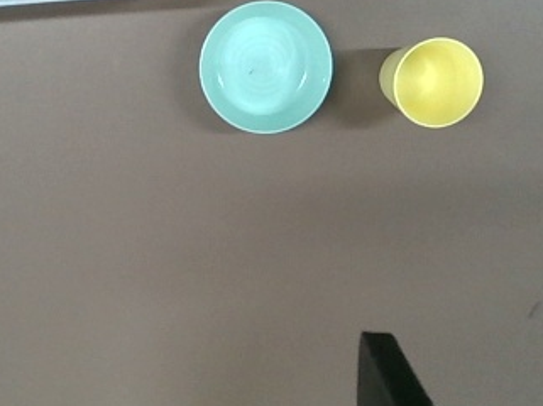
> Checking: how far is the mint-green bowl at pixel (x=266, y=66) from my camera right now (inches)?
24.9
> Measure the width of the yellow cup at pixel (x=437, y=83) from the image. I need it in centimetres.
8.7
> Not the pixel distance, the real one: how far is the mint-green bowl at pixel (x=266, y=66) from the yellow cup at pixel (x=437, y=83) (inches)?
6.4
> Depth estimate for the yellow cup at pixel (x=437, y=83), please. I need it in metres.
0.622
